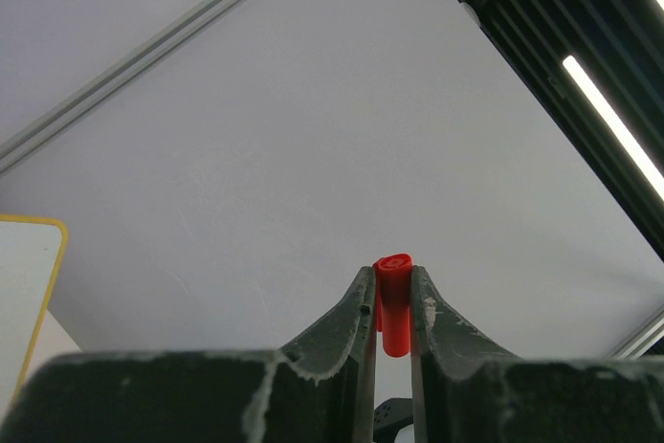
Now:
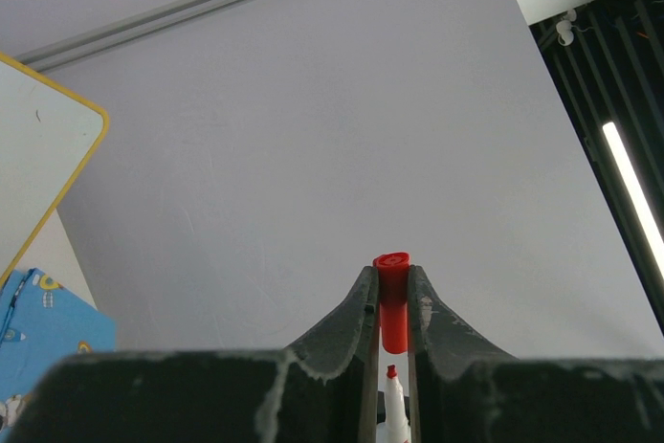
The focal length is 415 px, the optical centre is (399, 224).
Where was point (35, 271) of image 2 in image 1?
hidden
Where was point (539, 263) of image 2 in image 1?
[527, 230]
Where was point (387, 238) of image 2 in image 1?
[376, 246]
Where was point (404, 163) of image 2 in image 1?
[371, 169]
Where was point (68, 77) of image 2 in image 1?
[20, 176]
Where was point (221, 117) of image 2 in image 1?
[181, 174]
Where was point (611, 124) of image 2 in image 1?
[571, 58]
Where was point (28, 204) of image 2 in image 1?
[11, 332]
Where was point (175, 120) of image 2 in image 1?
[138, 189]
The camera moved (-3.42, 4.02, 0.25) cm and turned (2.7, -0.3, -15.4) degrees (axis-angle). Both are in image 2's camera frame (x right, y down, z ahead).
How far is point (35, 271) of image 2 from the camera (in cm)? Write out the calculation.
In image 1: hidden, so can't triangulate
Depth by eye ~ 55.7 cm
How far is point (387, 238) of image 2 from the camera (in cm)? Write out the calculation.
In image 1: (376, 246)
Lens distortion: small
Without the rotation = (376, 246) rotated by (-2.7, 0.3, 15.4) degrees = (370, 259)
Shift in y = 259 - 238 = 21 px
Pixels from centre = 259 - 224 = 35 px
Depth = (focal length * move down - pixels from centre * move ahead) / shift = (415 * 4.02 - 35 * 0.25) / 21 = (1668.3 - 8.75) / 21 = 1659.55 / 21 = 79.0 cm
